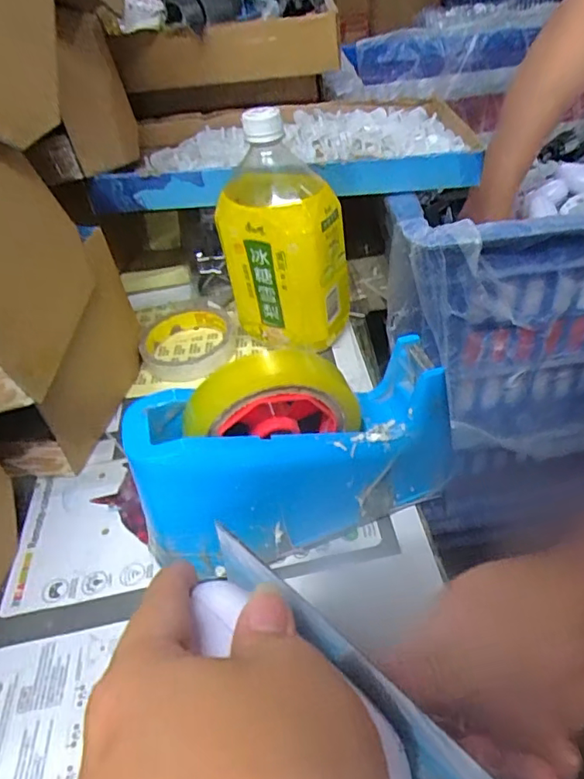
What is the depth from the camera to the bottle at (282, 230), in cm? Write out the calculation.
Opposite edges: (265, 106), (292, 346)
Real span parallel to the image plane ≈ 20.8 cm
Span in pixels = √((292 − 265)² + (346 − 106)²) = 242 px
Focal length ≈ 550 px
Distance from the camera = focal length × real span ÷ span in pixels = 550 × 20.8 ÷ 242 = 47.3 cm
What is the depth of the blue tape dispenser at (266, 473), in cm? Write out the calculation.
Opposite edges: (137, 496), (449, 423)
Real span parallel to the image plane ≈ 20.1 cm
Span in pixels = √((449 − 137)² + (496 − 423)²) = 320 px
Distance from the camera = focal length × real span ÷ span in pixels = 550 × 20.1 ÷ 320 = 34.5 cm
